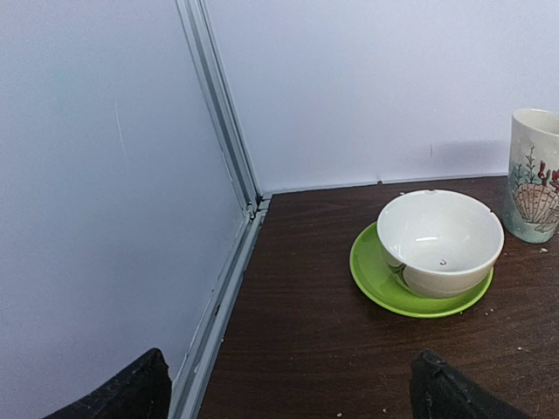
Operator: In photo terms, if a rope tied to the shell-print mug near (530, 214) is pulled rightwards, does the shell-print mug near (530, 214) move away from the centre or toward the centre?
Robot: away from the centre
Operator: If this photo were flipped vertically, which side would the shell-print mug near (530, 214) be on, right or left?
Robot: right
